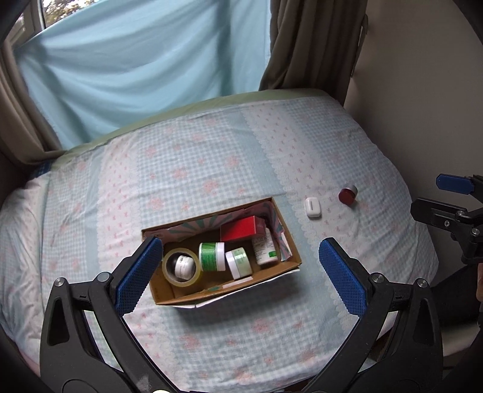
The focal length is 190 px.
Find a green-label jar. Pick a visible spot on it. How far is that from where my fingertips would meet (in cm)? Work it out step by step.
Where the fingertips would meet: at (241, 233), depth ≈ 13.1 cm
Green-label jar: at (211, 257), depth ≈ 37.4 cm
Ahead = object depth - fingertip depth = 37.4 - 13.1 = 24.3 cm
Right of the fingertips ≈ -6.4 cm
Down from the fingertips ≈ 11.9 cm
Distance = √(ahead² + right² + down²) = √(24.3² + (-6.4)² + 11.9²) = 27.8 cm
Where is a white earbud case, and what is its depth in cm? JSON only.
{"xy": [312, 207], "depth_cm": 48.4}
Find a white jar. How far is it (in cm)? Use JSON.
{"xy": [240, 261], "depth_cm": 37.0}
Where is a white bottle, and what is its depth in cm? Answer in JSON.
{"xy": [264, 251], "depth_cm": 39.8}
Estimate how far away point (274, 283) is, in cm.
40.0
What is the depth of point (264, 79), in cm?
80.4
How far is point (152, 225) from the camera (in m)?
0.47
